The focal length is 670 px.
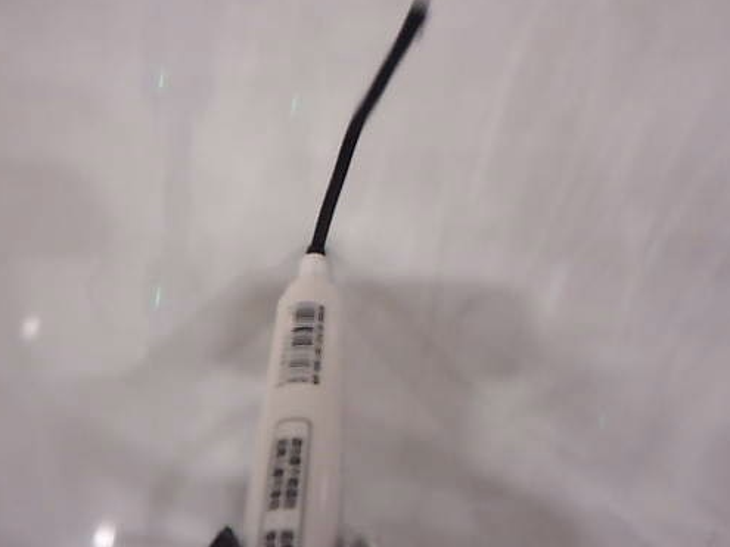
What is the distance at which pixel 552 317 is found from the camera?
0.159m

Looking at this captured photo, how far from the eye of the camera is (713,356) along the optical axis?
0.510ft

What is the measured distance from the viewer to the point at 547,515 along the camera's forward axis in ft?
0.597

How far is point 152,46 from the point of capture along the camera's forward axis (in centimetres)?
15.3

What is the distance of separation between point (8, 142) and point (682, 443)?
0.602 ft

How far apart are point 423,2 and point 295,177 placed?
0.047 m

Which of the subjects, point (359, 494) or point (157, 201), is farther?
point (359, 494)

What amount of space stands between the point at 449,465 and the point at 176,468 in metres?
0.084

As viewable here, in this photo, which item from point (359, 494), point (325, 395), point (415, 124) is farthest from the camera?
point (359, 494)

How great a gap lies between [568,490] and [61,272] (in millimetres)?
149

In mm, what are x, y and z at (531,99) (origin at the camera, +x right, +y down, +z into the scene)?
(34, -36, 142)

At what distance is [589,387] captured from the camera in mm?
164

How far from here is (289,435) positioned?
112 mm

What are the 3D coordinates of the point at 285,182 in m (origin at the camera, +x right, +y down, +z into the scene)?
(-0.019, -0.022, 0.159)

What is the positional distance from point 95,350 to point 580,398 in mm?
133

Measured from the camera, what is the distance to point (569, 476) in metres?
0.176

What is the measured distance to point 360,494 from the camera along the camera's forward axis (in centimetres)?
19.2

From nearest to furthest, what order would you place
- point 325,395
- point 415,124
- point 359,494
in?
1. point 325,395
2. point 415,124
3. point 359,494

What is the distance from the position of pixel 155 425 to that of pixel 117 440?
0.016 metres

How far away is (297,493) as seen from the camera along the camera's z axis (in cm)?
10.2

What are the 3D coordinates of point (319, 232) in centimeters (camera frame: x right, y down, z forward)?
(-1.1, -1.0, 16.2)

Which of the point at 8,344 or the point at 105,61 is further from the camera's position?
the point at 8,344

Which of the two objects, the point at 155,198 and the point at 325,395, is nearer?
the point at 325,395
